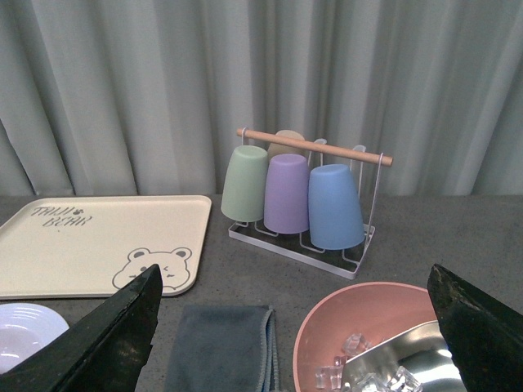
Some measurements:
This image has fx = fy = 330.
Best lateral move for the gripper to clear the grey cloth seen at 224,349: right.
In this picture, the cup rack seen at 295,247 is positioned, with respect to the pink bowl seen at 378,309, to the left.
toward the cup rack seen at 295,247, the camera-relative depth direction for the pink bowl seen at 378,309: farther
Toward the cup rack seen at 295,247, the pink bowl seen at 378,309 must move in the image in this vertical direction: up.
